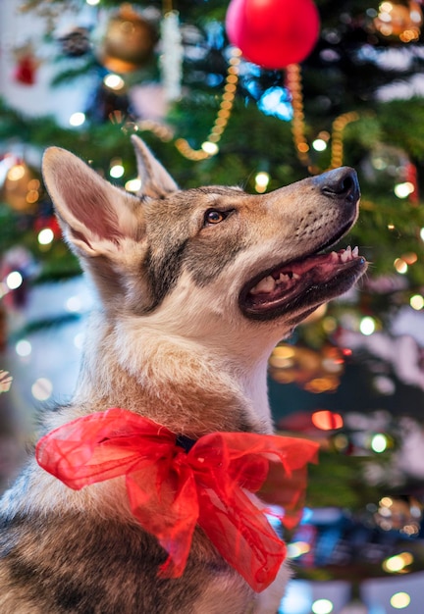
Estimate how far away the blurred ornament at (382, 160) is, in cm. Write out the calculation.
Opposite edges: (362, 163), (408, 162)
True size ≈ 14.2 cm
Size in the image = √((408 - 362)² + (163 - 162)²) = 46 px
Focal length ≈ 650 px
Distance from the camera = focal length · true size / size in the image = 650 · 14.2 / 46 = 200.7 cm
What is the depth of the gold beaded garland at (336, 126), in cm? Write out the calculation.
Opposite edges: (297, 64), (310, 173)
True size ≈ 32.3 cm
Size in the image = √((310 - 297)² + (173 - 64)²) = 110 px
Distance from the camera = focal length · true size / size in the image = 650 · 32.3 / 110 = 190.9 cm
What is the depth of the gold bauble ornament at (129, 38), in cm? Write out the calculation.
Opposite edges: (127, 3), (127, 73)
True size ≈ 22.3 cm
Size in the image = 73 - 3 = 70 px
Distance from the camera = focal length · true size / size in the image = 650 · 22.3 / 70 = 207.1 cm
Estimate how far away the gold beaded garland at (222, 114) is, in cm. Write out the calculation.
Opposite edges: (241, 52), (180, 152)
True size ≈ 35.1 cm
Size in the image = √((241 - 180)² + (152 - 52)²) = 117 px
Distance from the camera = focal length · true size / size in the image = 650 · 35.1 / 117 = 195.0 cm
